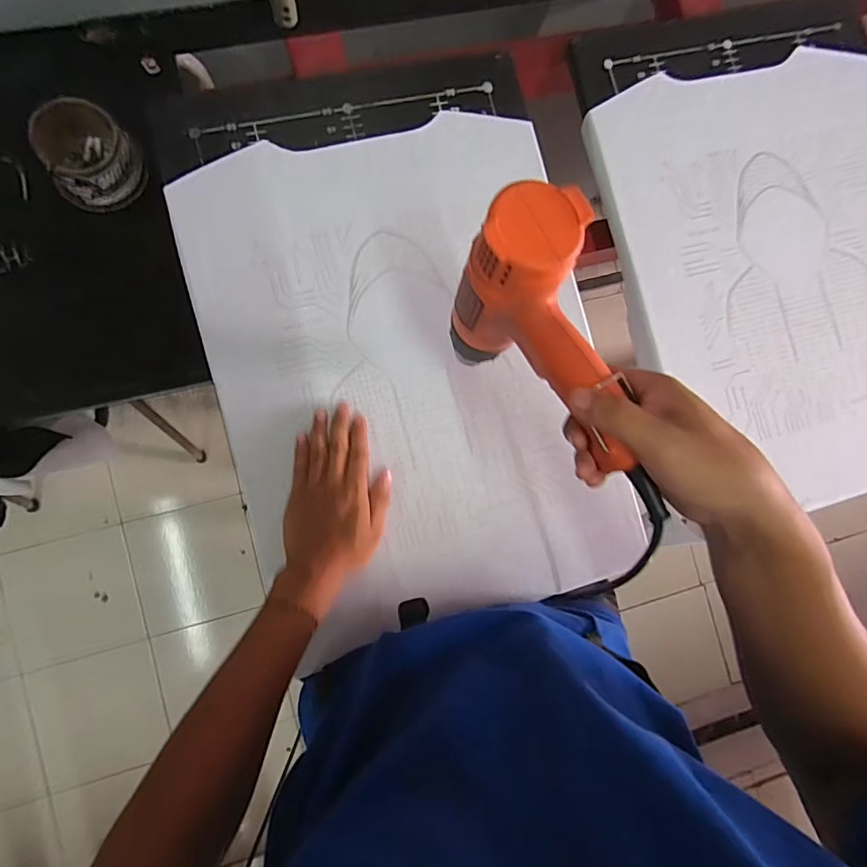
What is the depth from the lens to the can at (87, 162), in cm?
55.2
